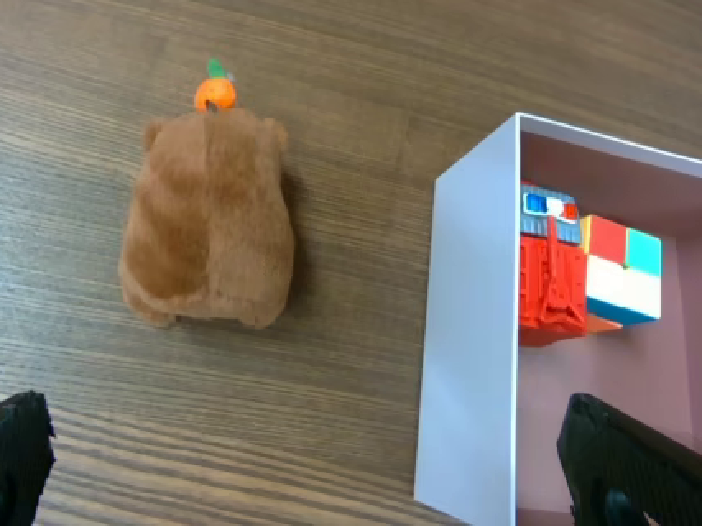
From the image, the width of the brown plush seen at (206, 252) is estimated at 6.8 centimetres.
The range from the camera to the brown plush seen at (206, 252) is 21.8 centimetres.
